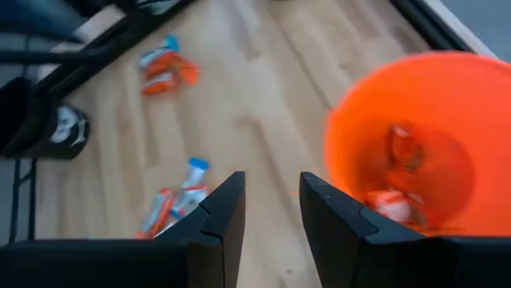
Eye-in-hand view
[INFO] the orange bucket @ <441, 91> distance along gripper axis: 0.124 m
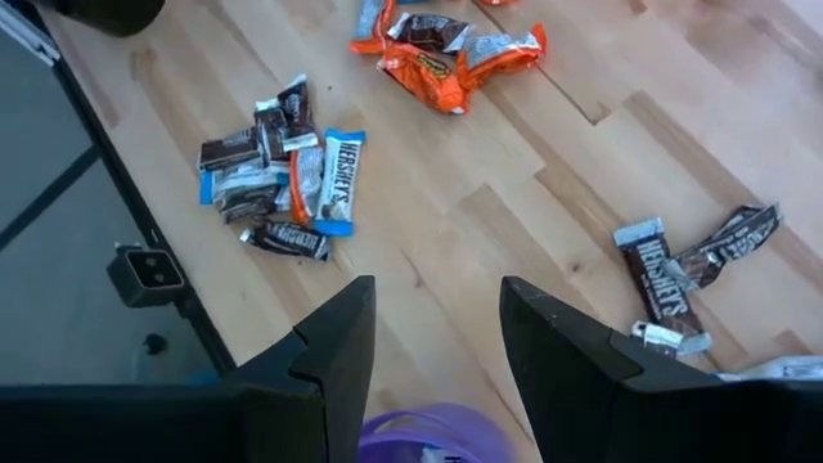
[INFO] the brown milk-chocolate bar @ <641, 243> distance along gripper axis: 0.171 m
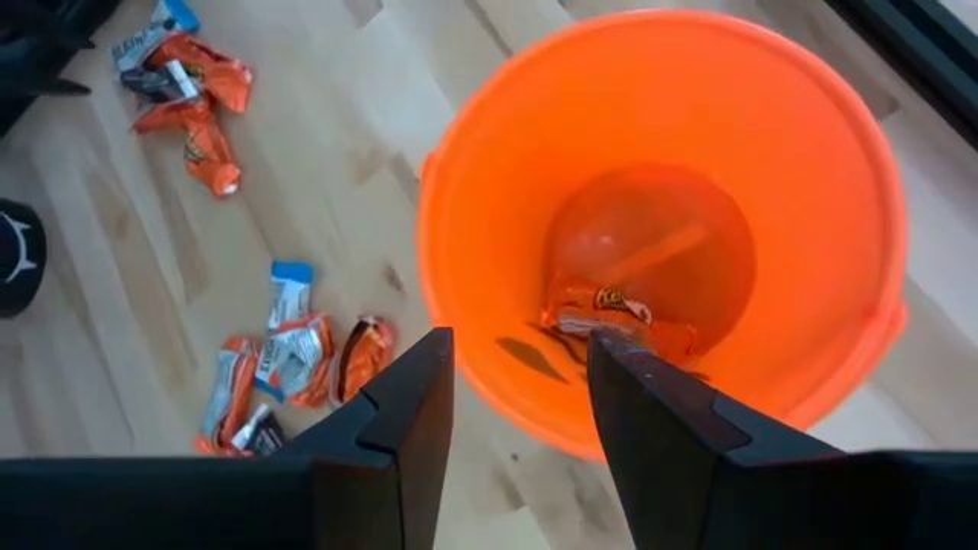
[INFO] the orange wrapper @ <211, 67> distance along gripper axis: 0.294 m
